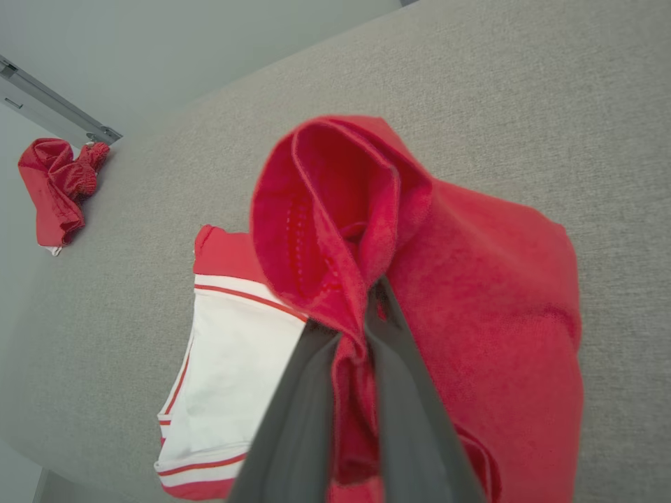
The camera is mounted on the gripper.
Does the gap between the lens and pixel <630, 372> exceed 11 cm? yes
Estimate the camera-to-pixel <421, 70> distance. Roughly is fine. about 29 cm
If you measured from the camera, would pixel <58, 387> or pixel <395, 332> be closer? pixel <395, 332>
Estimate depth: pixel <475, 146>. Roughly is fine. about 23 cm
